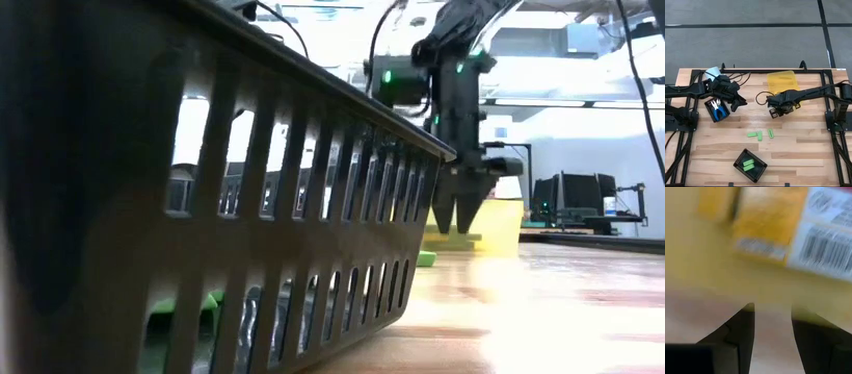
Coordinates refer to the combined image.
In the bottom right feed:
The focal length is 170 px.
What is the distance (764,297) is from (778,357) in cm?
5.6

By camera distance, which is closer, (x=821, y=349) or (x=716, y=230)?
(x=821, y=349)

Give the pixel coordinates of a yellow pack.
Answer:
(820, 233)

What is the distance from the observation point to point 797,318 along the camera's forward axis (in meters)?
0.090

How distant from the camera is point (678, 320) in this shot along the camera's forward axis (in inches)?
5.28

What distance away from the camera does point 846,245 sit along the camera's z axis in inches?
3.31

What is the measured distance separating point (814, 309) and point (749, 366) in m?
0.069

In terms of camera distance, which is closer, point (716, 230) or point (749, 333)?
point (749, 333)

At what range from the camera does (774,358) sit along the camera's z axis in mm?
144

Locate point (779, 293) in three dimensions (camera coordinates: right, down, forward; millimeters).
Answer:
(15, 10, 127)

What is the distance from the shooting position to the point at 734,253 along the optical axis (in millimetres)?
118

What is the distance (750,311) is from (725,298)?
0.043 metres

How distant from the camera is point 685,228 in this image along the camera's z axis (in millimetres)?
114

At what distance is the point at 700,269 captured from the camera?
12.2 cm

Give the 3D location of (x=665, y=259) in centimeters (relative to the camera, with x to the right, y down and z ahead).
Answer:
(-6.6, -1.5, 12.0)

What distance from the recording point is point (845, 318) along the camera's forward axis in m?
0.132

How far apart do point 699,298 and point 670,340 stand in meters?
0.047
